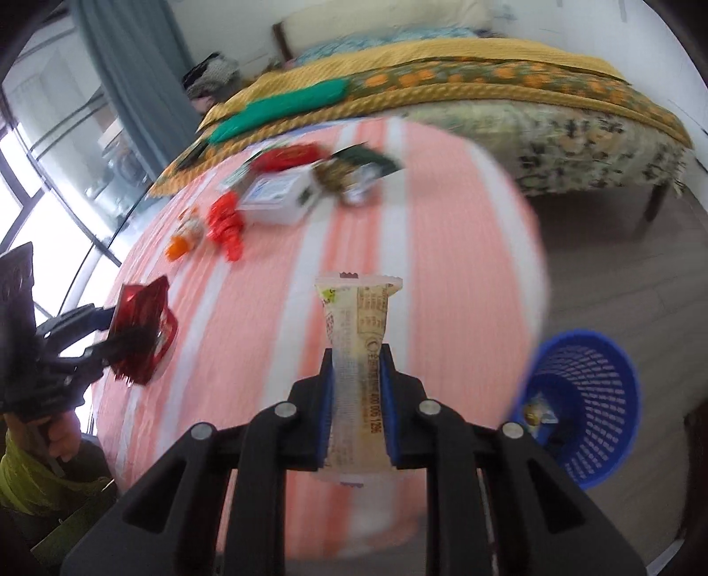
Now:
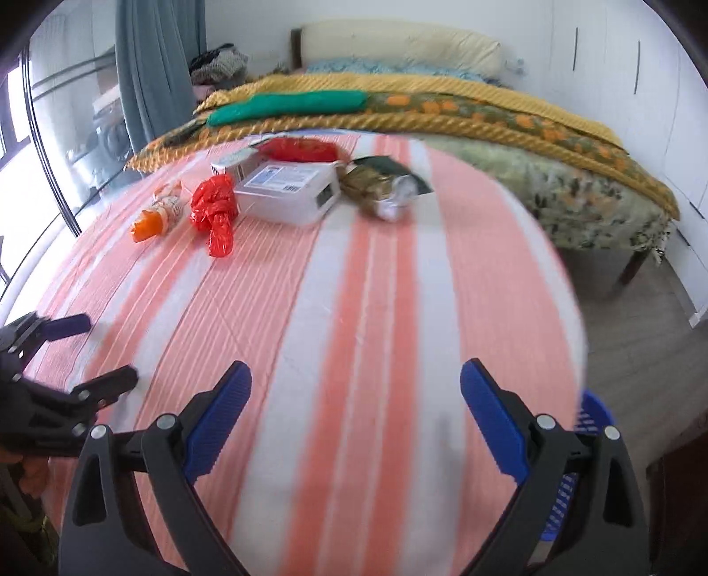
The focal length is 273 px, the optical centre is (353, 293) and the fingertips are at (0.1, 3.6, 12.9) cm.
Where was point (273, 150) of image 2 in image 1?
[263, 164]
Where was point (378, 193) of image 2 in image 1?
[345, 184]
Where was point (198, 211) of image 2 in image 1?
[214, 228]
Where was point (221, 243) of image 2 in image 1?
[234, 250]
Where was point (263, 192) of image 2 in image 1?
[256, 205]
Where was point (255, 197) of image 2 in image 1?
[252, 210]
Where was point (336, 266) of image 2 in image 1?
[317, 253]
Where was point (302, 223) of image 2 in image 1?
[292, 221]
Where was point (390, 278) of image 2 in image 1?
[358, 253]
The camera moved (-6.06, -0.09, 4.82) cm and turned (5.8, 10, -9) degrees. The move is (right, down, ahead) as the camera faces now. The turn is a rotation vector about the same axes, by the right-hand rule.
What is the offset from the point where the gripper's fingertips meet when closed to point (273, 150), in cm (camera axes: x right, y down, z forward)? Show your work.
In image 1: (263, 164)
Lens distortion: significant, but it mostly cancels in the depth
Without the rotation = (263, 164) rotated by (-5.8, -10, 9) degrees = (233, 173)
Disparity in x = 233 − 273 = -40 px
Pixels from centre = 233 − 353 = -120 px
Depth = (focal length × move right − pixels from centre × move ahead) ÷ disparity = (273 × (-6.06) − (-120) × 4.82) ÷ (-40) = (-1654.38 − (-578.4)) ÷ (-40) = -1075.98 ÷ (-40) = 26.9 cm
Right of the camera ≈ -9.0 cm
Down from the camera ≈ -16.1 cm
Offset = (right, down, depth) − fingertips = (-9.0, -16.1, 26.9) − (0.1, 3.6, 12.9) = (-9.1, -19.7, 14.0) cm
Between the fingers? no
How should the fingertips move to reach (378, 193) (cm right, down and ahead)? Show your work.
In image 1: (345, 184)
Lens distortion: small
Without the rotation = (345, 184) rotated by (-5.8, -10, 9) degrees = (313, 210)
Disparity in x = 313 − 378 = -65 px
Pixels from centre = 313 − 353 = -40 px
Depth = (focal length × move right − pixels from centre × move ahead) ÷ disparity = (273 × (-6.06) − (-40) × 4.82) ÷ (-65) = (-1654.38 − (-192.8)) ÷ (-65) = -1461.58 ÷ (-65) = 22.5 cm
Right of the camera ≈ 2.2 cm
Down from the camera ≈ -8.6 cm
Offset = (right, down, depth) − fingertips = (2.2, -8.6, 22.5) − (0.1, 3.6, 12.9) = (2.1, -12.2, 9.6) cm
Between the fingers? no
